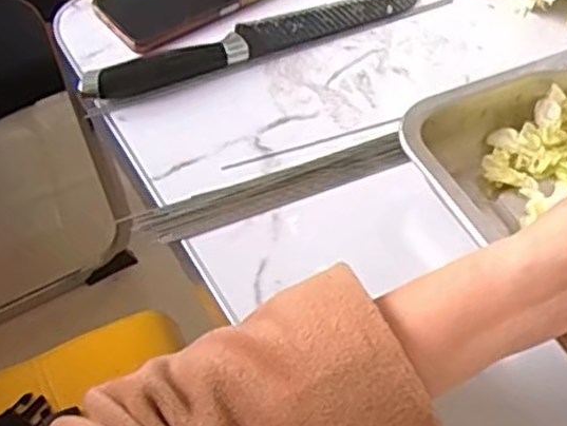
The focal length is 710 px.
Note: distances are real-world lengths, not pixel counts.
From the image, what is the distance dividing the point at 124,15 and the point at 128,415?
1.263 ft

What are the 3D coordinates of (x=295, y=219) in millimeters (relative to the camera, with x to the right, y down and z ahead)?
(7, 6, 485)

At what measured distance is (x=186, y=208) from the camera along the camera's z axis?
1.598 ft

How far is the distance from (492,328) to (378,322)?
0.05 metres

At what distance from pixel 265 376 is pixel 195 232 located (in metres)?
0.16

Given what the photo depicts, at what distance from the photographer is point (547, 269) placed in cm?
32.7

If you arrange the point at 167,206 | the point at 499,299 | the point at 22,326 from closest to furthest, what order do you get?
the point at 499,299
the point at 167,206
the point at 22,326

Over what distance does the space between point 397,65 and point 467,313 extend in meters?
0.30

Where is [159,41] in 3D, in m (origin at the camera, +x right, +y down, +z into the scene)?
(-0.100, -0.136, 0.595)

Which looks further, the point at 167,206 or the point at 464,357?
the point at 167,206

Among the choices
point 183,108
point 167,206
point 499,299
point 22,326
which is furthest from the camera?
point 22,326

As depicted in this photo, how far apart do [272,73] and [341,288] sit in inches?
10.87

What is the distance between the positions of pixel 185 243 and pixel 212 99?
138 millimetres

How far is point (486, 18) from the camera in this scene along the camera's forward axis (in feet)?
2.06

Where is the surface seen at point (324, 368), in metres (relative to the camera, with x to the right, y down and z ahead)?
(0.019, 0.072, 0.326)

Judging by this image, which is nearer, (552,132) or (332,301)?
(332,301)

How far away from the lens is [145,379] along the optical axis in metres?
0.34

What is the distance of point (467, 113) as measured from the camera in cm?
49.2

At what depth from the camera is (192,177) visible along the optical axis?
0.51 meters

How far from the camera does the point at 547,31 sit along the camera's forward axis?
62.5cm

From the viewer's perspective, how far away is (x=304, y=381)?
12.84 inches

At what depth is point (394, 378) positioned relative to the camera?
1.053 ft
